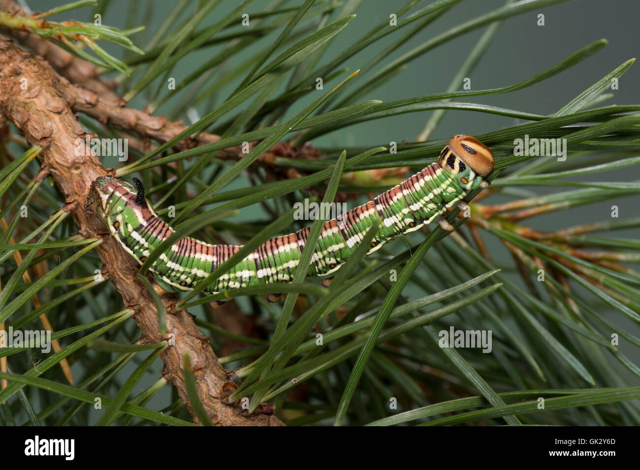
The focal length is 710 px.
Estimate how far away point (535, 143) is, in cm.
10.5
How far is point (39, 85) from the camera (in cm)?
12.5
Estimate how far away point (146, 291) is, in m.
0.116
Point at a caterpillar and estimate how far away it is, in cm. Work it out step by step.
Position in the image: (288, 249)
Endpoints: (128, 249), (486, 185)
Apparent size = sqrt((486 - 128)^2 + (249 - 185)^2) = 364 px
True size ≈ 5.8 cm
Distance = focal length * true size / apparent size = 710 * 5.8 / 364 = 11.3 cm
